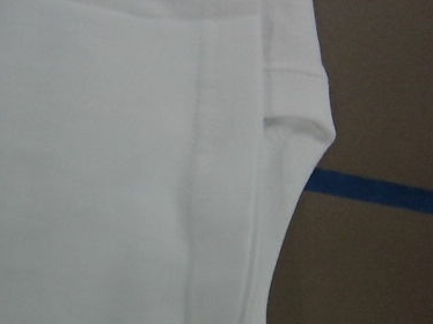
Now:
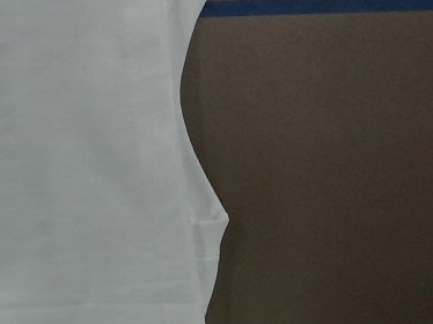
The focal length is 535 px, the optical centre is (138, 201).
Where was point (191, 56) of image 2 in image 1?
[288, 249]
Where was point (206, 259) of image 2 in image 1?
out of view
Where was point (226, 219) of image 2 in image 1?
out of view
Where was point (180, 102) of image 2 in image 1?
[268, 323]
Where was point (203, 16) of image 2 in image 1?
[309, 190]
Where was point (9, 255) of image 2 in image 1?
out of view
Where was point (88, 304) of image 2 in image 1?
out of view
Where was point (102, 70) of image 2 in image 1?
[157, 252]
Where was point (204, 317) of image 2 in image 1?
out of view
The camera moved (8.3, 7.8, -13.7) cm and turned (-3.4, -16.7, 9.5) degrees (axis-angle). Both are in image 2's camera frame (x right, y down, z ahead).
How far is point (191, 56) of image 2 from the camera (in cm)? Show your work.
In image 1: (288, 249)
Lens distortion: small
With the camera's turn undone = (288, 249) rotated by (3.4, 16.7, -9.5) degrees = (480, 178)
Shift in x = 480 - 191 = 289 px
Pixels from centre = 480 - 138 = 342 px
Depth = (focal length * move right - pixels from centre * move ahead) / shift = (535 * 8.3 - 342 * (-13.7)) / 289 = (4440.5 - (-4685.4)) / 289 = 9125.9 / 289 = 31.6 cm
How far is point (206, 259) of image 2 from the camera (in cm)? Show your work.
In image 1: out of view, so can't triangulate
Estimated depth: about 29.7 cm
